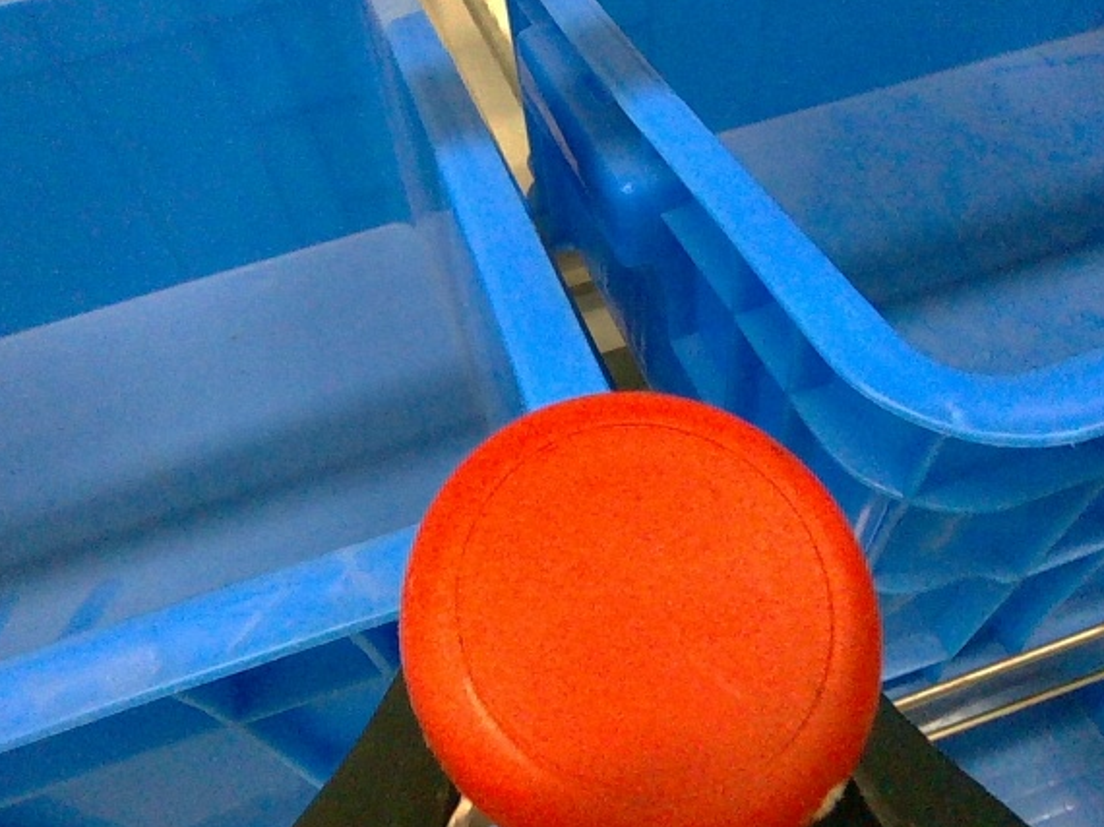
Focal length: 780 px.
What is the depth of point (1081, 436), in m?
0.119
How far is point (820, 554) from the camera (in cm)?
6.2
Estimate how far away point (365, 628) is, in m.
0.120
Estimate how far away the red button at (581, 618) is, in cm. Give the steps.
True size ≈ 3.8 cm
Endpoints: (401, 618), (880, 618)
Apparent size = 880 − 401 = 479 px
Depth = focal length × true size ÷ apparent size = 780 × 3.8 ÷ 479 = 6.2 cm
